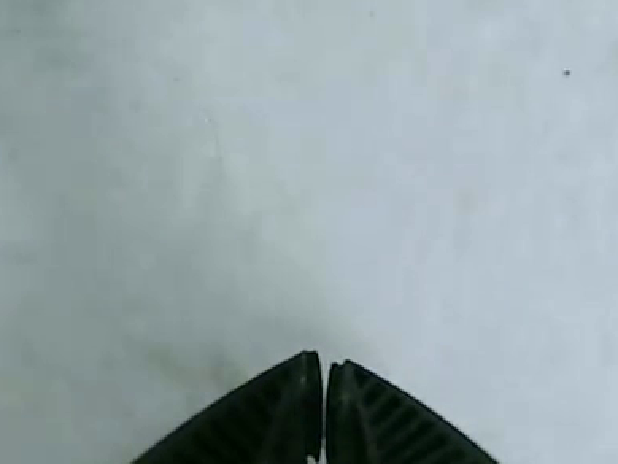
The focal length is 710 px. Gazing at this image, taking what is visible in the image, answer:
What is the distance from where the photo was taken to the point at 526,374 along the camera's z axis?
0.425ft

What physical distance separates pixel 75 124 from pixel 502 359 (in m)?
0.094

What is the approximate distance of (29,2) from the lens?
5.96 inches

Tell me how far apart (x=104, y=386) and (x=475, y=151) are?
0.274ft

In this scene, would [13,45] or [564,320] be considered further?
[13,45]

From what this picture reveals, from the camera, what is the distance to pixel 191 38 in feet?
0.482

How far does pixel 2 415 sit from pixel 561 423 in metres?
0.104

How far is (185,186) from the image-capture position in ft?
0.465

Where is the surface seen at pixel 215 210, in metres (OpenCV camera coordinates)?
(-0.018, -0.004, 0.141)

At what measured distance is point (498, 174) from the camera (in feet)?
0.448

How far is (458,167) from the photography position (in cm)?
13.8

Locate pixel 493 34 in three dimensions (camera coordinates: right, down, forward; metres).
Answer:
(0.036, -0.039, 0.142)

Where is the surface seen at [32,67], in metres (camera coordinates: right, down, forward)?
(-0.054, -0.032, 0.149)

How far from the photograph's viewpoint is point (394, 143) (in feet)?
0.458

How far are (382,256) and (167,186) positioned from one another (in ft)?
0.143

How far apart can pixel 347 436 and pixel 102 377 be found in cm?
5.0

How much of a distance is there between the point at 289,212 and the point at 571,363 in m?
0.060

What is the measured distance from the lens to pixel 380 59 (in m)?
0.143

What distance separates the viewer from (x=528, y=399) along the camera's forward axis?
129mm
